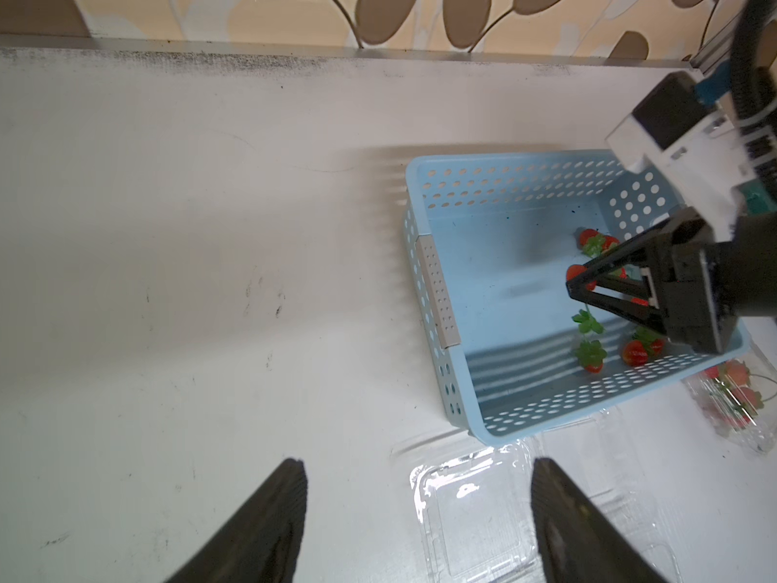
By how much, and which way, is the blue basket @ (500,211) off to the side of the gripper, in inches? 3.6 inches to the right
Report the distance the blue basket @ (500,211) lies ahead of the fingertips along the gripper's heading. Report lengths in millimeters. 308 millimeters
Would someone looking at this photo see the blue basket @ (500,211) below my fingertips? no
